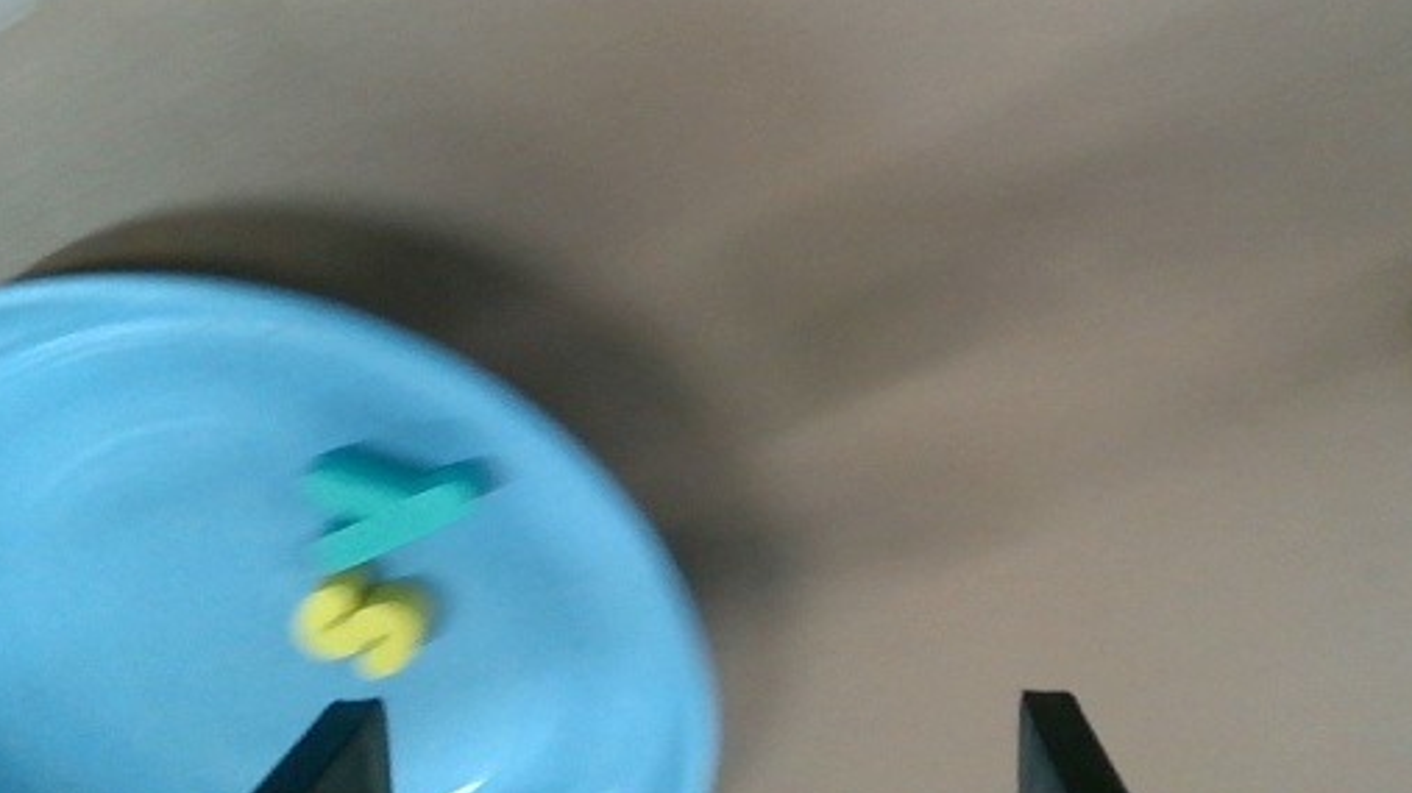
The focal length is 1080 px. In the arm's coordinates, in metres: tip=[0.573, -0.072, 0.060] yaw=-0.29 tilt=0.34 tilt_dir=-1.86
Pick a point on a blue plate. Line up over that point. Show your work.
Blue plate: pixel (76, 463)
Spot straight below the gripper: (726, 475)
Gap right in the picture ~ -0.130 m
Gap up in the picture ~ 0.011 m
Picture right, in the arm's axes = (cos(yaw), sin(yaw)) = (cos(-0.29), sin(-0.29)) = (0.958, -0.286)
Picture up, in the arm's axes = (-sin(yaw), cos(yaw)) = (0.286, 0.958)
Move = gap right * picture right + gap up * picture up = -0.130 * (0.958, -0.286) + 0.011 * (0.286, 0.958) = (-0.121, 0.048) m
Goal = tip + move = (0.573, -0.072) + (-0.121, 0.048) = (0.452, -0.024) m
Distance to move = sqrt((-0.121)**2 + 0.048**2) = 0.130 m
Already lined up (within 0.02 m)? 0.130 >= 0.02, so no
